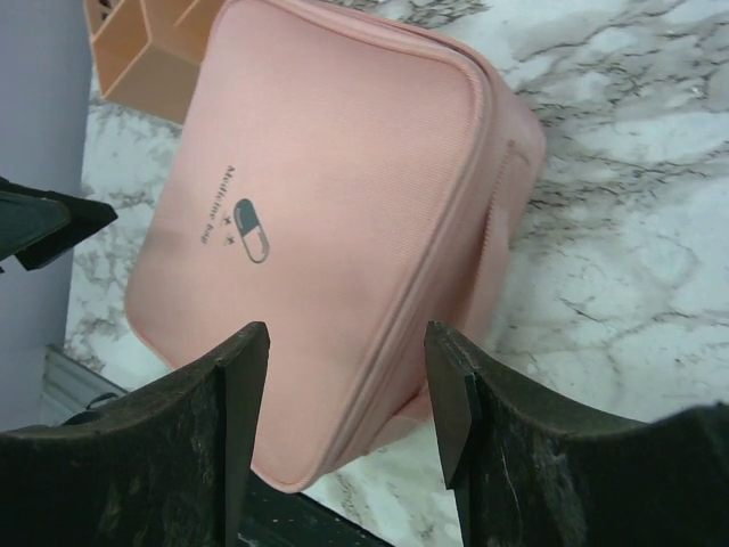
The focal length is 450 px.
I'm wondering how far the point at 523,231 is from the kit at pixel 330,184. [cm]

12.5 centimeters

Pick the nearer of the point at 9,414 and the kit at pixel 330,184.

the kit at pixel 330,184

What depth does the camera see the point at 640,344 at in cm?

23.8 centimeters

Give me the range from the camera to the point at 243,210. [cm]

26.0 centimeters

